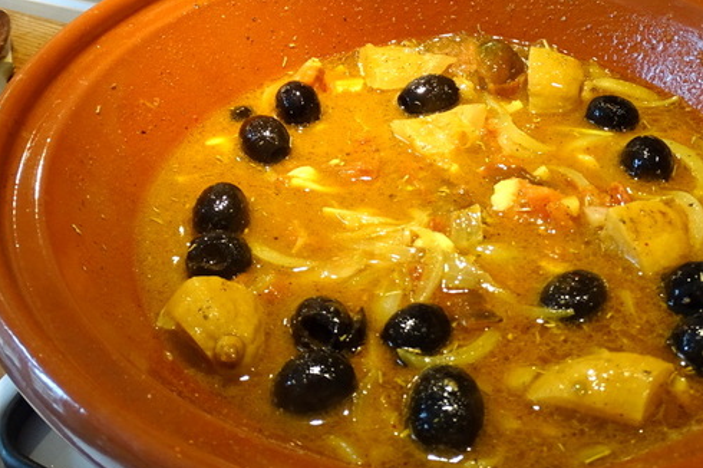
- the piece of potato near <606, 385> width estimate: 2cm
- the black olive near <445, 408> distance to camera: 37cm
